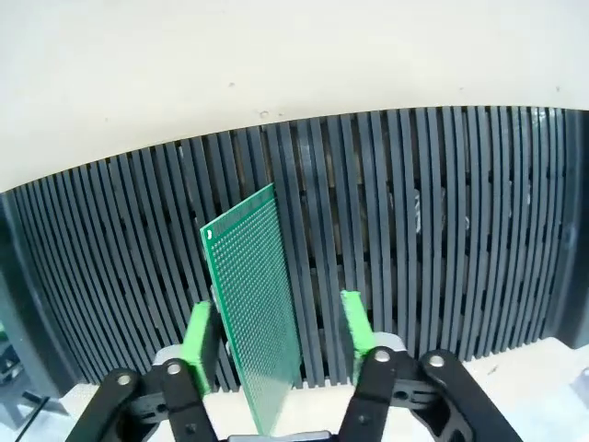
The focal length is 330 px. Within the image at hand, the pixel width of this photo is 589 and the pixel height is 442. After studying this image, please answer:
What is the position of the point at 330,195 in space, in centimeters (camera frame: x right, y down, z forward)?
(1.9, -1.9, 18.5)

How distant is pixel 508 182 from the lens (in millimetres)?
173

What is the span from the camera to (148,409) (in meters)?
0.089

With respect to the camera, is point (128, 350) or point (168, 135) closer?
point (168, 135)

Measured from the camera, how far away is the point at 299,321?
0.673 feet

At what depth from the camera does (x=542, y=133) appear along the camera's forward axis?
16.3 centimetres

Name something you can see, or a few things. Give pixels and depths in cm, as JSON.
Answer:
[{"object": "BCB", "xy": [253, 296], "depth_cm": 14.9}]

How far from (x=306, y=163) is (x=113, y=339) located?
19.0 centimetres

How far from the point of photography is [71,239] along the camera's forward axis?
7.65 inches

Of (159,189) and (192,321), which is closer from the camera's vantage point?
(192,321)

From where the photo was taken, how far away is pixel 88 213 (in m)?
0.188

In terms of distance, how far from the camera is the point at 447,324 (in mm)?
203

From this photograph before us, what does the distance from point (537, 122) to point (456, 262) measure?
0.105m

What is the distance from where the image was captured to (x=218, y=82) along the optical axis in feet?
0.592

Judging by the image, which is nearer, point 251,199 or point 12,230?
point 251,199

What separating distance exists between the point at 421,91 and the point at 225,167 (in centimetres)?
12.3

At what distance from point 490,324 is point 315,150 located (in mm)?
172

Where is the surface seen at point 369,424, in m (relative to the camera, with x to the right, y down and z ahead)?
(0.018, 0.049, 0.073)
